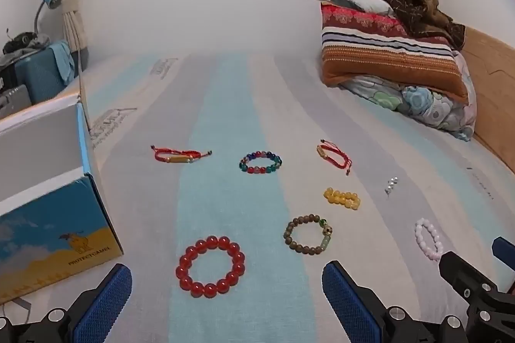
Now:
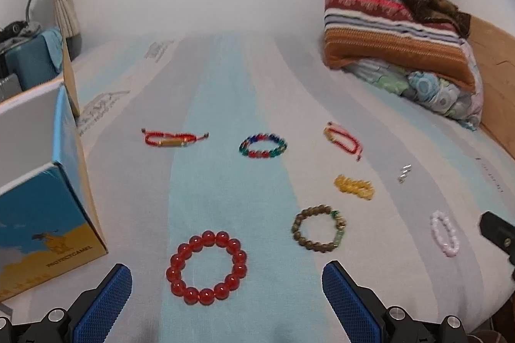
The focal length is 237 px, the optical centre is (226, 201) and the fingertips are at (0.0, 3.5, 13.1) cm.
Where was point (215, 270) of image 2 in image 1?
[217, 269]
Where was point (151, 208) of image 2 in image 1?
[162, 216]
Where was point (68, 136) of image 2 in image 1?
[88, 149]
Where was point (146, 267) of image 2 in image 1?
[157, 266]
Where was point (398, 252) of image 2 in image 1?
[382, 256]
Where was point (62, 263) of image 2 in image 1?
[82, 262]
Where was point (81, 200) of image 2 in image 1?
[105, 206]
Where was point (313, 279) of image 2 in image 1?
[303, 278]
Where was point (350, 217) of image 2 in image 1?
[336, 225]
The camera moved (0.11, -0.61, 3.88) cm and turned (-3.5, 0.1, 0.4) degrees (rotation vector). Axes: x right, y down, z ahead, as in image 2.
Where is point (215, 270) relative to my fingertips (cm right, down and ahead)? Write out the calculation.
In image 1: (217, 269)
Lens distortion: small
Corrected for the turn = (217, 269) rotated by (3.5, -0.1, -0.4) degrees = (217, 254)
Disparity in y = 254 - 270 = -16 px
Pixels from centre = 254 - 201 = 53 px
Depth = (focal length * move down - pixels from centre * move ahead) / disparity = (237 * (-0.61) - 53 * 3.88) / (-16) = (-144.57 - 205.64) / (-16) = -350.21 / (-16) = 21.9 cm
Right of the camera: about -1.1 cm
Down from the camera: about 6.6 cm
Offset = (right, down, depth) - fingertips = (-1.1, 6.6, 21.9) - (0.0, 3.5, 13.1) = (-1.1, 3.1, 8.8) cm
Would the fingertips close on that exact spot? no
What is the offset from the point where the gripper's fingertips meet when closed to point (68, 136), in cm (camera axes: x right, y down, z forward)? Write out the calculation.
In image 1: (88, 149)
Lens distortion: too large to triangulate
Estimated depth: about 20.7 cm
Right of the camera: about -17.1 cm
Down from the camera: about -7.1 cm
Offset = (right, down, depth) - fingertips = (-17.1, -7.1, 20.7) - (0.0, 3.5, 13.1) = (-17.1, -10.6, 7.6) cm
Would the fingertips close on that exact spot? no
